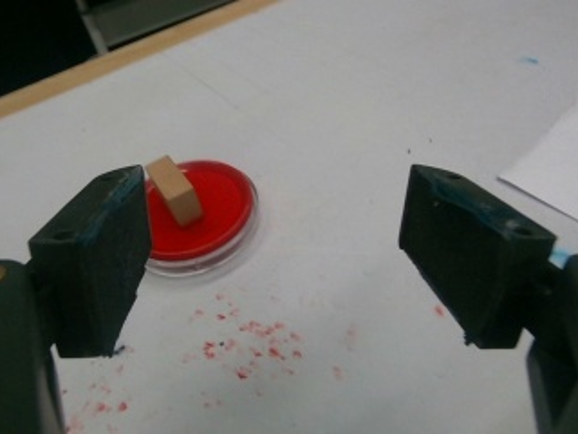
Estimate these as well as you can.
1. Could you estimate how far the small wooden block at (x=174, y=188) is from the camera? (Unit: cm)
19.5 centimetres
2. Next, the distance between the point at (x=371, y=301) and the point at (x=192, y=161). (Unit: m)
0.137 metres
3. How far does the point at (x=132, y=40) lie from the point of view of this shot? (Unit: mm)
1537 millimetres
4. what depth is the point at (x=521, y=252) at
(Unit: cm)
7.7 centimetres
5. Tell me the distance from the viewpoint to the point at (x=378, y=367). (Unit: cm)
16.6 centimetres
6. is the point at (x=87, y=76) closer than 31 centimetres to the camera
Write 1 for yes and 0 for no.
0
